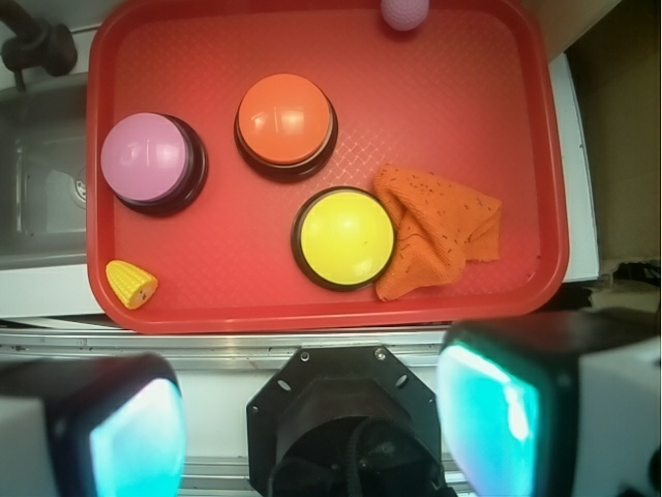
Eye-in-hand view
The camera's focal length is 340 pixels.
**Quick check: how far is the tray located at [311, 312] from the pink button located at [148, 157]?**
Roughly 17.9 centimeters in a straight line.

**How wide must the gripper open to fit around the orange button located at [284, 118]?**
Around 7.8 centimeters across.

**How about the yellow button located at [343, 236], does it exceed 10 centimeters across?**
no

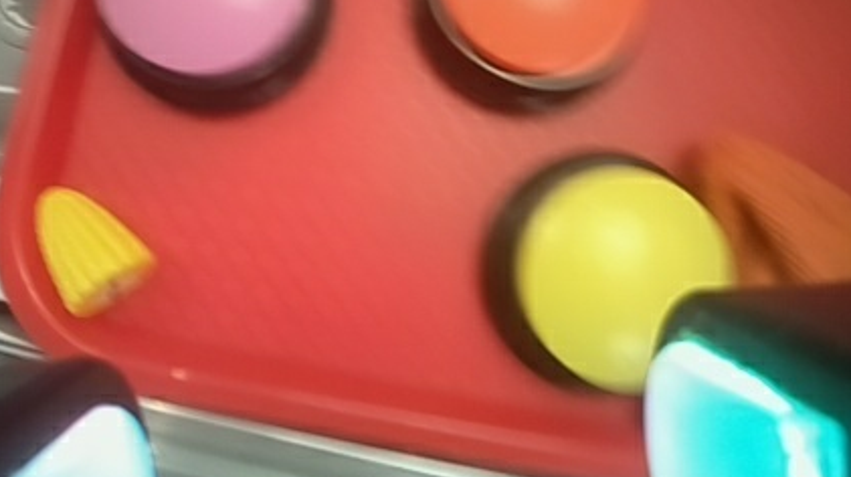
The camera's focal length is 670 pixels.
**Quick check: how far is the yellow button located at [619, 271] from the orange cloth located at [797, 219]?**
Roughly 7.5 centimeters in a straight line.

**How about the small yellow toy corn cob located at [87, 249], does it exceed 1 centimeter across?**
yes

